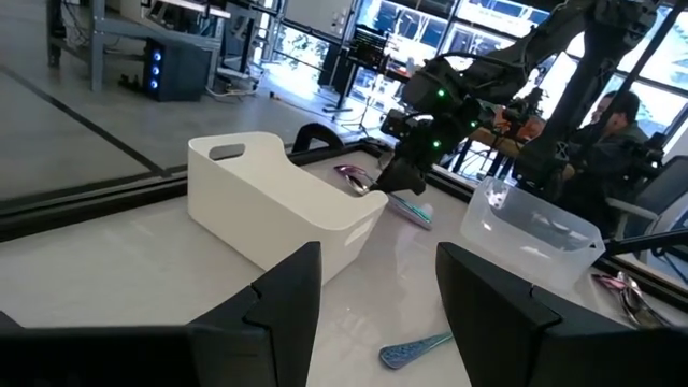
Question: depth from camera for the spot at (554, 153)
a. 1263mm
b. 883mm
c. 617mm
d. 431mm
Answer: c. 617mm

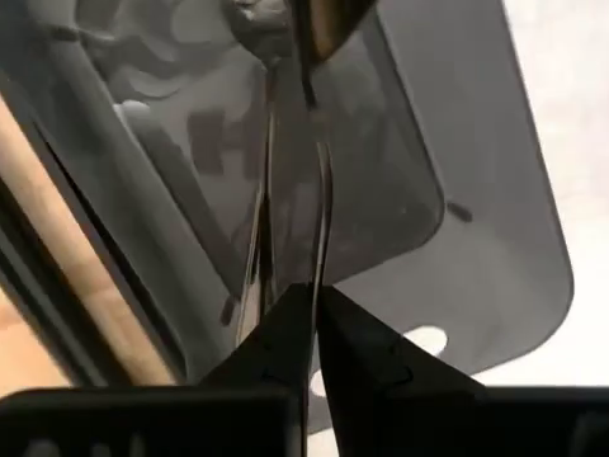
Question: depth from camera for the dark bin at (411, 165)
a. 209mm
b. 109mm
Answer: a. 209mm

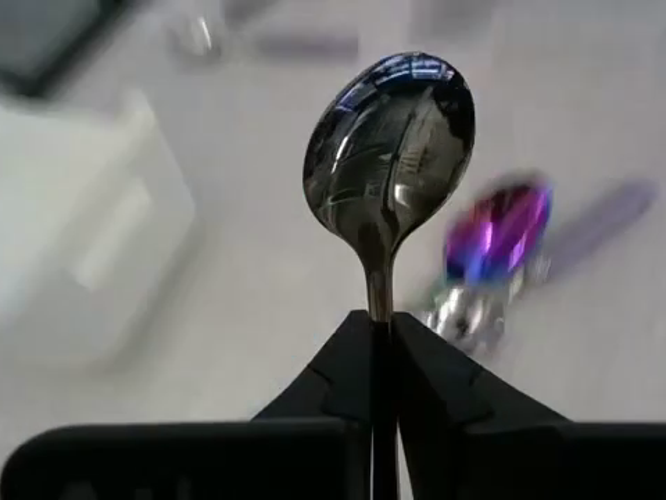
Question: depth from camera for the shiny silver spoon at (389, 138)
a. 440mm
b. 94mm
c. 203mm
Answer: b. 94mm

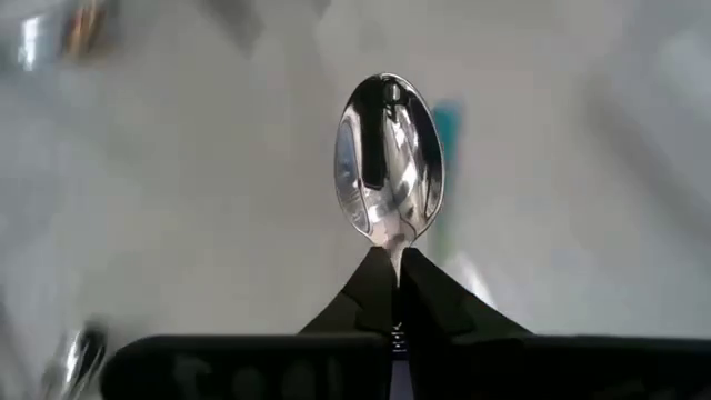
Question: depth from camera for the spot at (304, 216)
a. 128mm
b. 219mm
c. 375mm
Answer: b. 219mm

